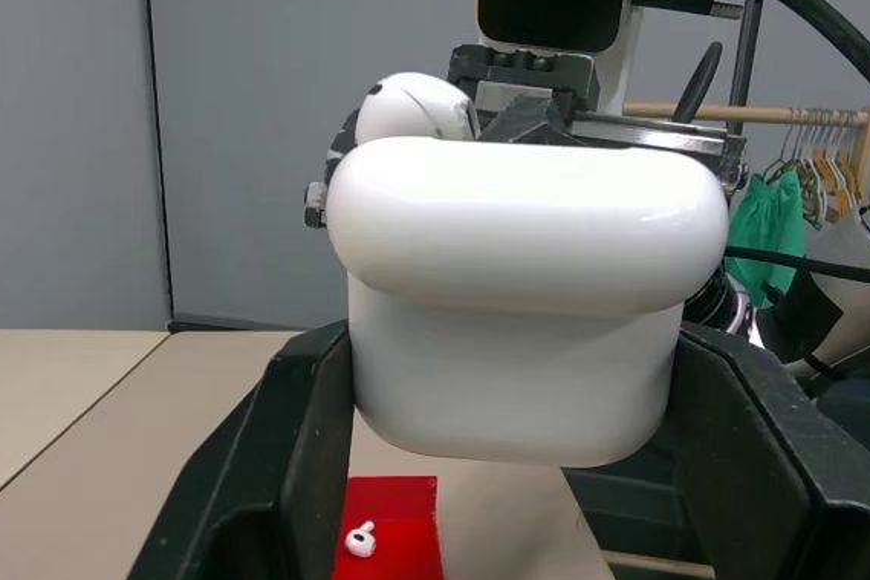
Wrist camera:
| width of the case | 0.05 meters |
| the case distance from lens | 0.08 meters |
